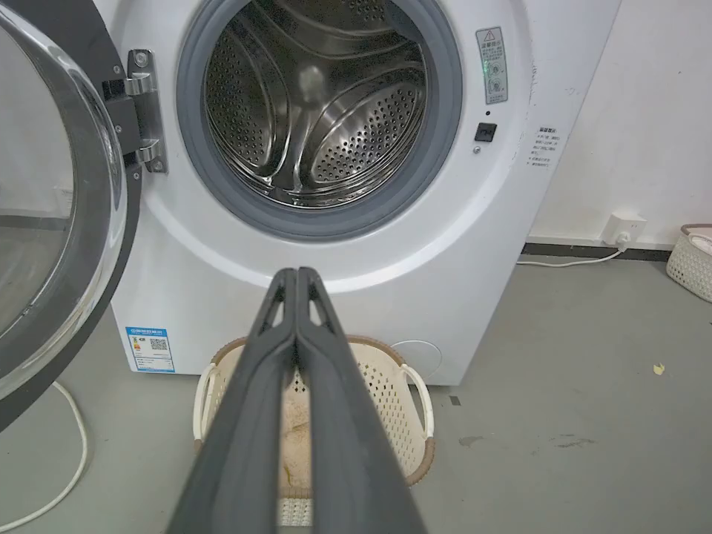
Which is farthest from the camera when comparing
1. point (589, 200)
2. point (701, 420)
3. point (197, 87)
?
point (589, 200)

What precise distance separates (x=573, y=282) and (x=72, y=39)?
1258 millimetres

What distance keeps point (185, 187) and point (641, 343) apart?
1.07m

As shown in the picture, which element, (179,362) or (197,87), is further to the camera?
(179,362)

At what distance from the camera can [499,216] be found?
50.9 cm

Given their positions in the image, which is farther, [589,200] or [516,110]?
[589,200]

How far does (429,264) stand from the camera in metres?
0.54

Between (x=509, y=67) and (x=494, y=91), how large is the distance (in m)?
0.03

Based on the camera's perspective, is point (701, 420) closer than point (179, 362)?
No

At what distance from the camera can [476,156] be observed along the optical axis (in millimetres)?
479

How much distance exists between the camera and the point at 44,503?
1.463ft

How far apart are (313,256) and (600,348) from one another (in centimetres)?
75.7

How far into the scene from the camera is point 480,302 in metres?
0.59

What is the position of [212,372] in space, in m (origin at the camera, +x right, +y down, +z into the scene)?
(-0.206, 0.153, 0.499)

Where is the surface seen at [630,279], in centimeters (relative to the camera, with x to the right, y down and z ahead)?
(82.2, 3.7, 118.3)

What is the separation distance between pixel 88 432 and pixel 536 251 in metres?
1.27

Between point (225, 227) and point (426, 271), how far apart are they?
0.30 m

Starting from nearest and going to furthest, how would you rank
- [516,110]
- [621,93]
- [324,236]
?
[516,110]
[324,236]
[621,93]

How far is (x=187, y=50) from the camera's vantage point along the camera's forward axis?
0.37m

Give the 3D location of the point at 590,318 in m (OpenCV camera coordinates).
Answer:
(0.594, 0.132, 0.998)

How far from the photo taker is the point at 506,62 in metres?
0.42

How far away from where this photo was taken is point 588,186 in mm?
1127

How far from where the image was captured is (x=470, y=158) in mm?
479
